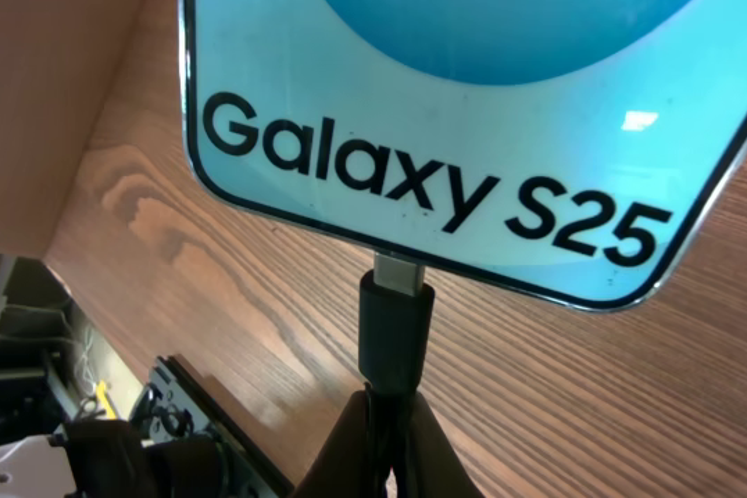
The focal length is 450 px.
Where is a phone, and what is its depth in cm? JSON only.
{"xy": [506, 138], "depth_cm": 5.7}
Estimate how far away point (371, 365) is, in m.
0.09
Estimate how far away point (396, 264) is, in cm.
8.0
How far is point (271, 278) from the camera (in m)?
0.45
